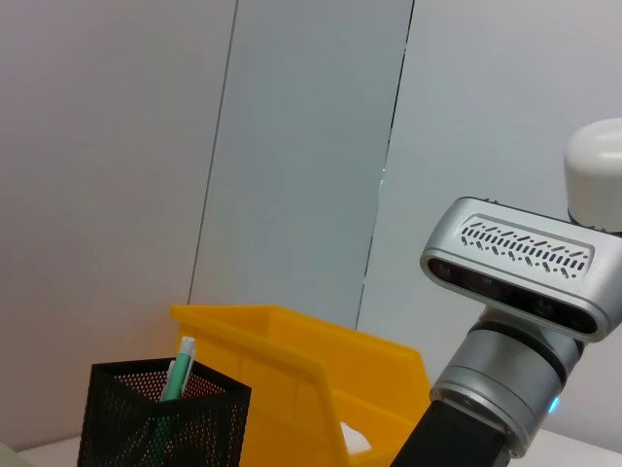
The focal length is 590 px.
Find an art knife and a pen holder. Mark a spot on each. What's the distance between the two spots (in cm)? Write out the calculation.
Art knife: pixel (177, 376), depth ≈ 39.4 cm
Pen holder: pixel (160, 420), depth ≈ 32.7 cm
Offset across the image ≈ 1.0 cm
Depth offset = 39.4 - 32.7 = 6.7 cm
Distance = √(offset across the image² + depth offset²) = √(1.0² + 6.7²) = 6.8 cm
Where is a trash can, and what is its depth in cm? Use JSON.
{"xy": [292, 389], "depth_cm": 45.3}
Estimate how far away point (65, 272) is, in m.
0.489
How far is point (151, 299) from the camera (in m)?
0.571
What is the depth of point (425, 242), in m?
0.923
